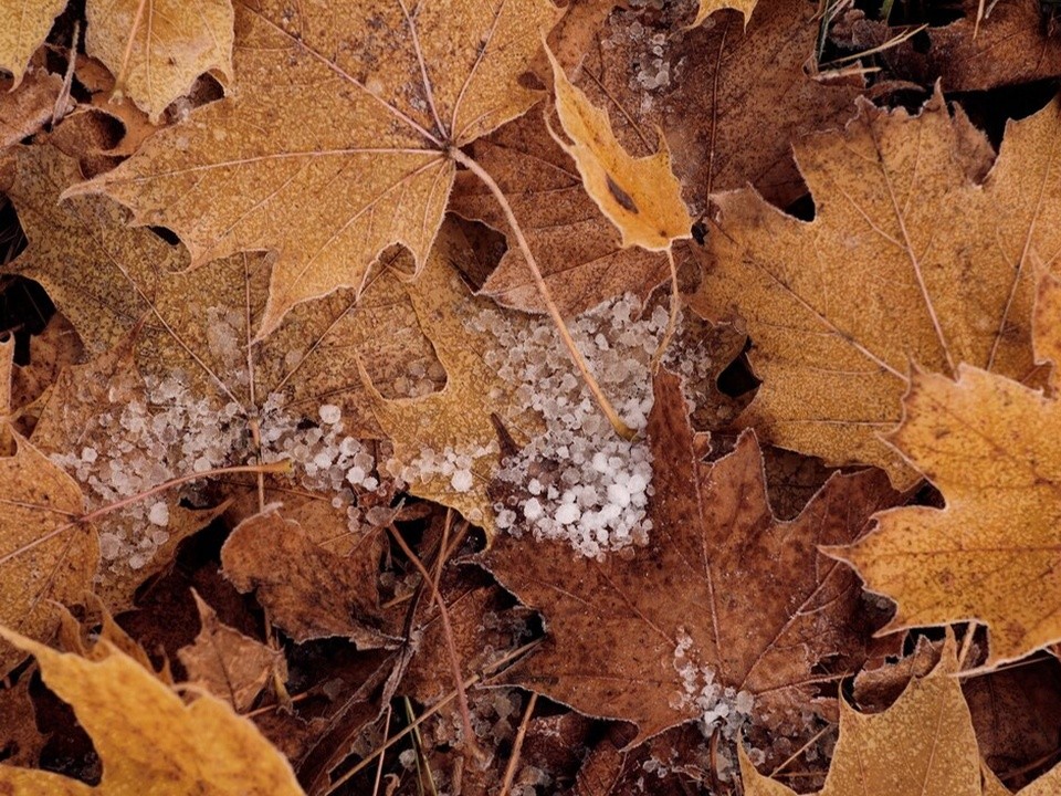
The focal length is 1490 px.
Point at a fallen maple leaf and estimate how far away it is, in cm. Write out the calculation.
Position in the image: (694, 592)
Edge pixels: (505, 674), (893, 495)
Span in the image = sqrt((893 - 505)^2 + (674 - 495)^2) = 427 px
True span ≈ 10.2 cm
Depth = focal length * true span / span in the image = 1490 * 10.2 / 427 = 35.6 cm
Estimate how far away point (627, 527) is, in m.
0.357
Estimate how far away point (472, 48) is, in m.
0.347
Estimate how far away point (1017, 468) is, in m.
0.325
